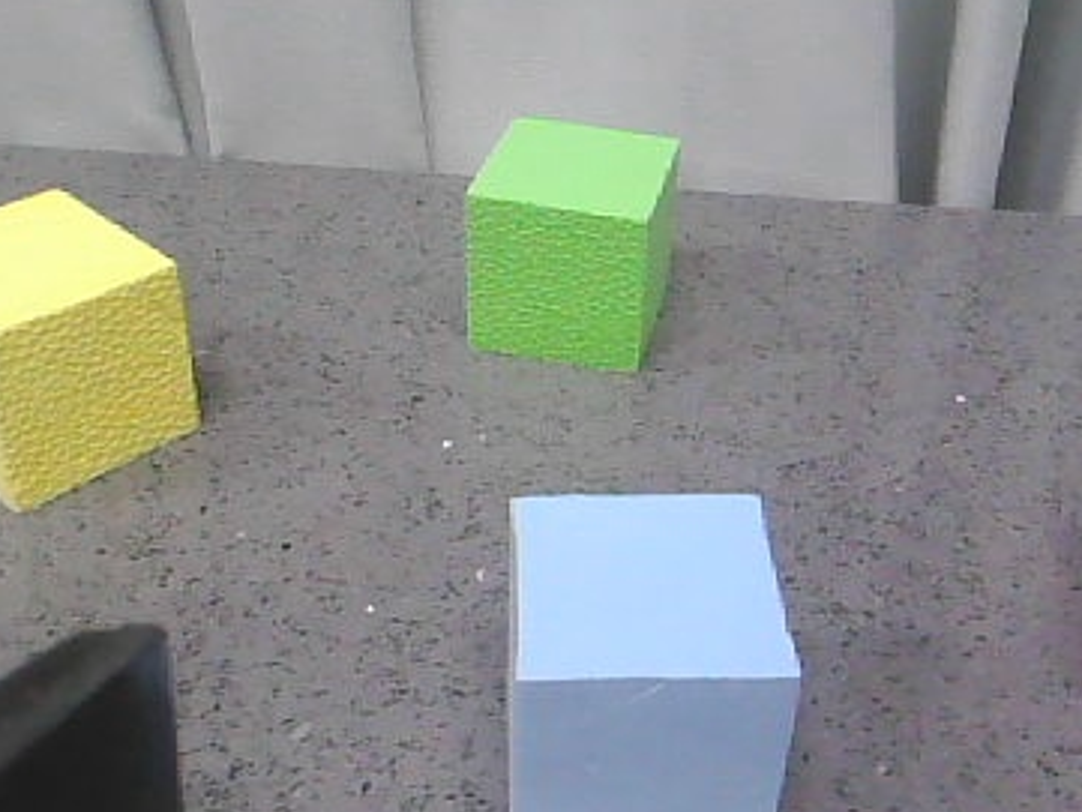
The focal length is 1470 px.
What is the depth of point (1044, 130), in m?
0.629
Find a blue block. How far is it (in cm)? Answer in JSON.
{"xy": [651, 651], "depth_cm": 30.8}
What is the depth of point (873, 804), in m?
0.356
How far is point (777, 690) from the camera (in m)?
0.307
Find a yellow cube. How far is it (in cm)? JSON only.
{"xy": [34, 322], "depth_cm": 39.6}
